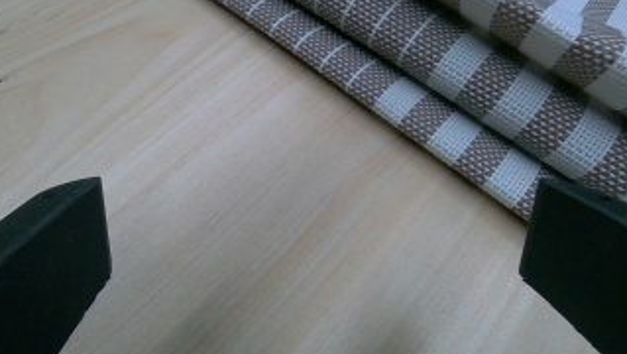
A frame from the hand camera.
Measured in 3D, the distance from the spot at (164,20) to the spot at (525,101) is 14.0cm.
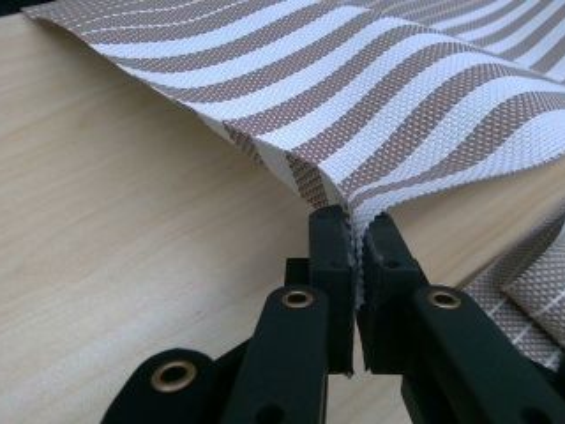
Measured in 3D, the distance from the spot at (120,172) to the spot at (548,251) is 18.8cm.
